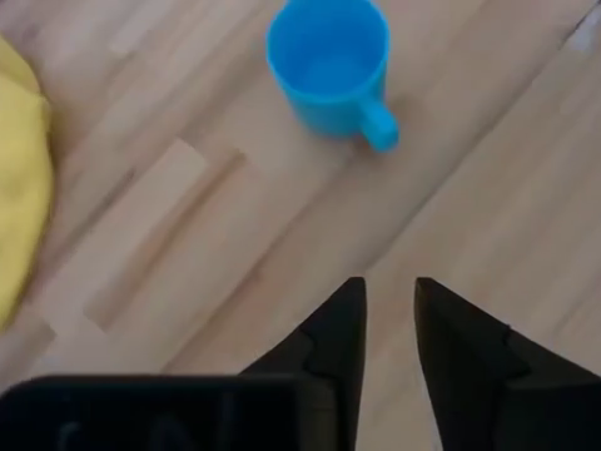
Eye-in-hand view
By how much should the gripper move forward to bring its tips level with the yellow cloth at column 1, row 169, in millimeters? 251 millimeters.
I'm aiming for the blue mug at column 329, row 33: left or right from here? The answer is left.
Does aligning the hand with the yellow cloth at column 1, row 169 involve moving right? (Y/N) N.
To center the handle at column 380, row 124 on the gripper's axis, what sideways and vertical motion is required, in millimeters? The gripper should go 8 millimeters right and 27 millimeters up.
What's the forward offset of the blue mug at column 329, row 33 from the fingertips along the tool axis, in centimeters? 26.6 centimeters forward.
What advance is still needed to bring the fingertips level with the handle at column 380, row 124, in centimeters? I'd say 19.7 centimeters.
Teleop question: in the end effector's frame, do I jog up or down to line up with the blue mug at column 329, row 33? Shift up.
